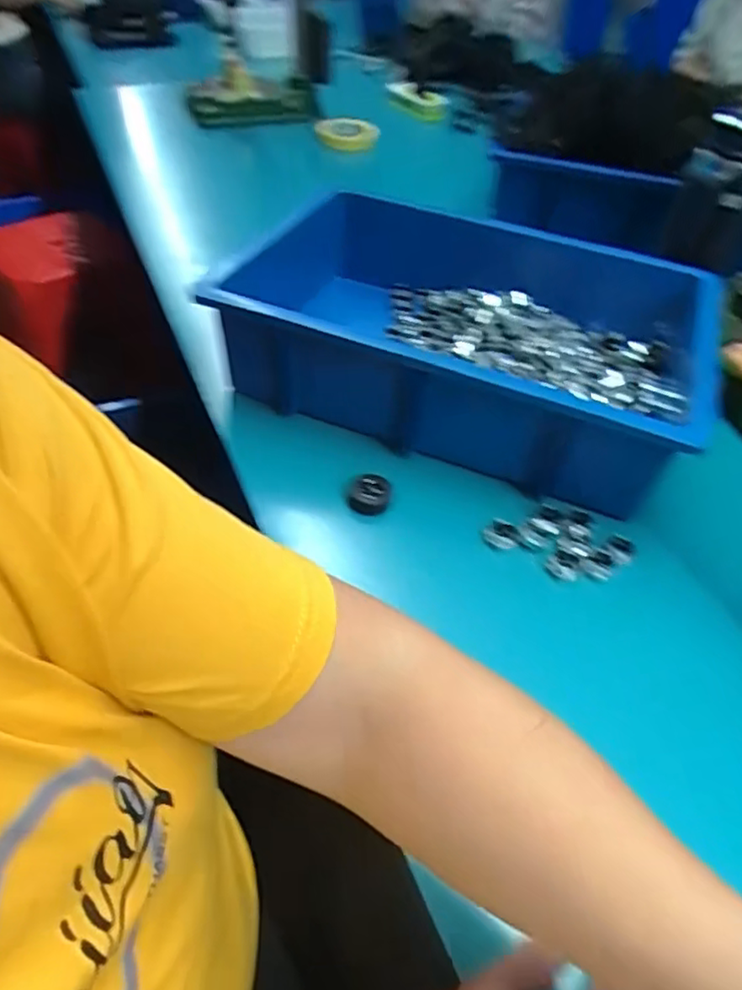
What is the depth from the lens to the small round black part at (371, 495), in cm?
53.1
